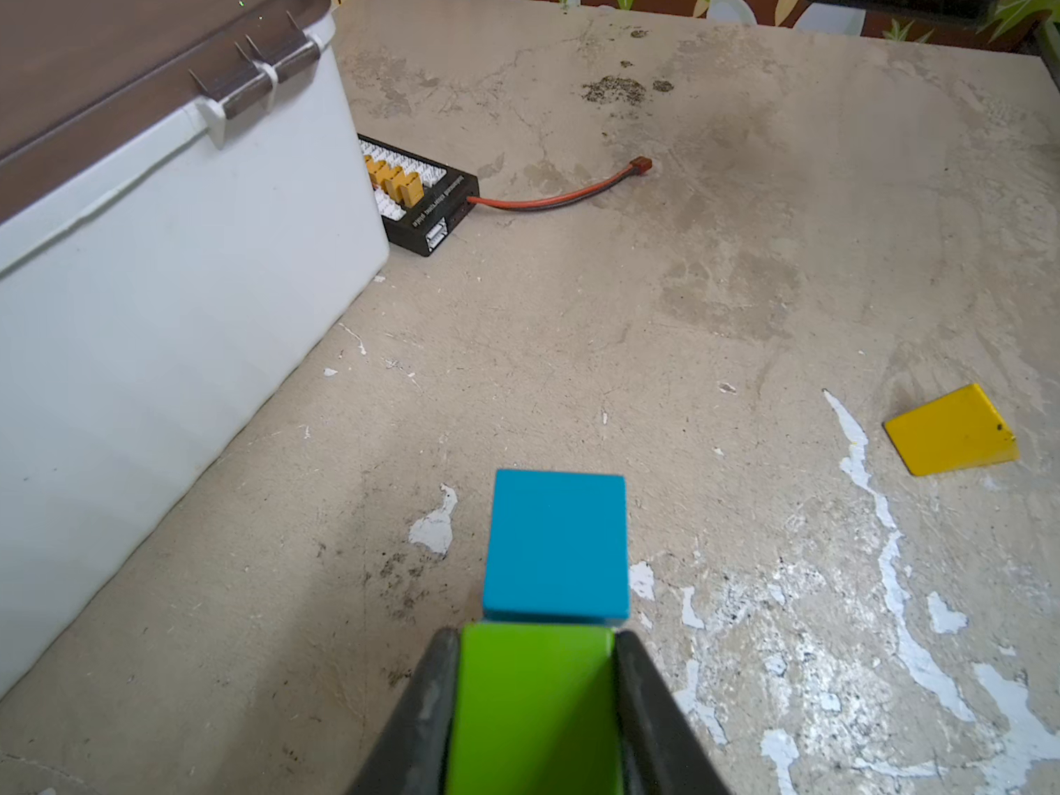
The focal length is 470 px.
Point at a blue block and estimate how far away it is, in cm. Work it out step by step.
Location: (558, 566)
Opposite edges: (489, 544), (627, 552)
Apparent size = √((627 − 489)² + (552 − 544)²) = 138 px
Real size ≈ 2.9 cm
Distance = focal length × real size / apparent size = 470 × 2.9 / 138 = 9.9 cm
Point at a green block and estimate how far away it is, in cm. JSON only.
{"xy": [534, 746], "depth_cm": 7.9}
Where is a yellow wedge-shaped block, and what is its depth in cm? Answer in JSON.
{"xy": [953, 432], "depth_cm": 22.5}
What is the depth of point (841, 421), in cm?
25.0
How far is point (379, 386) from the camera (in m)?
0.267
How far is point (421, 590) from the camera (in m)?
0.211
